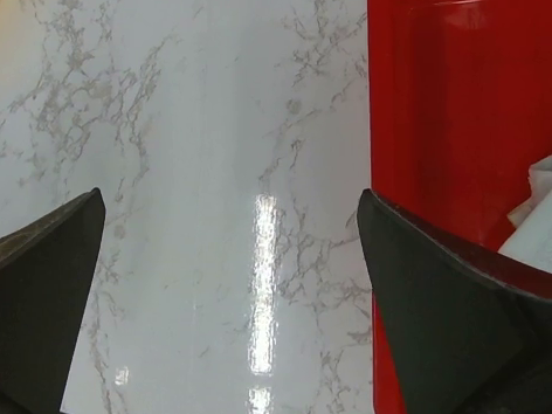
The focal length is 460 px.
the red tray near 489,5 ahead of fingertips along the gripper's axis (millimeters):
193
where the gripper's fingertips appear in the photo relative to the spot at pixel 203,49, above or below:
below
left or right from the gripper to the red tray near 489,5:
right
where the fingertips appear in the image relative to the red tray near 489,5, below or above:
below
